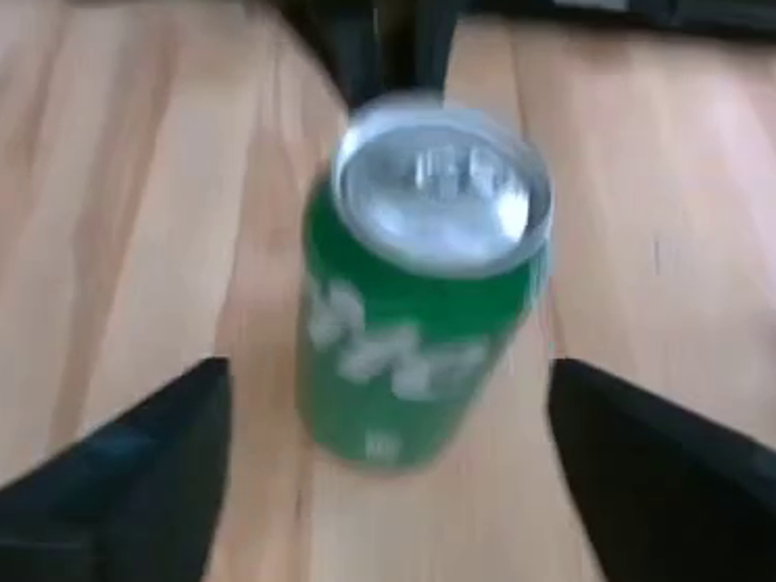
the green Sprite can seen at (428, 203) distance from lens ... 15.7 cm
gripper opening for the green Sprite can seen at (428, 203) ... 5.8 cm
